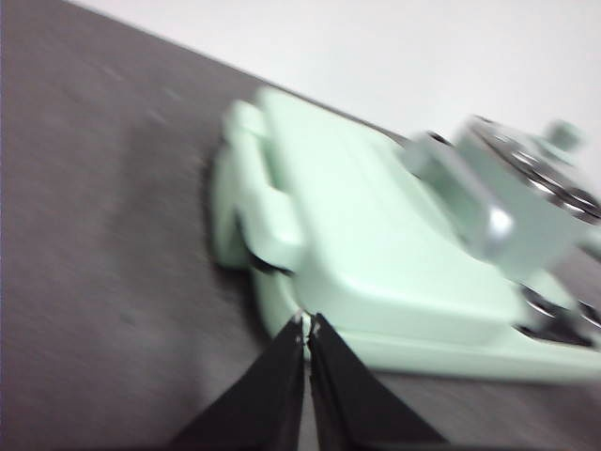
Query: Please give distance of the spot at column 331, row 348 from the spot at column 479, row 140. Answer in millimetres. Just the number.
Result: 331
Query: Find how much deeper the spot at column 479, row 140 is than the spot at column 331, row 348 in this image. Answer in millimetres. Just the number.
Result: 279
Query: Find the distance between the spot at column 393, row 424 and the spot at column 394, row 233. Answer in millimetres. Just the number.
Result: 210
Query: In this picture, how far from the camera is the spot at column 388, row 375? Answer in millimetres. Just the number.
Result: 304
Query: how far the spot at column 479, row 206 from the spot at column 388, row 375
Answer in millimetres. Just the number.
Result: 137
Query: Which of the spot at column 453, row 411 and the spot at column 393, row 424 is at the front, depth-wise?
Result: spot at column 393, row 424
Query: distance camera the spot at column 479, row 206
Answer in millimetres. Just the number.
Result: 304
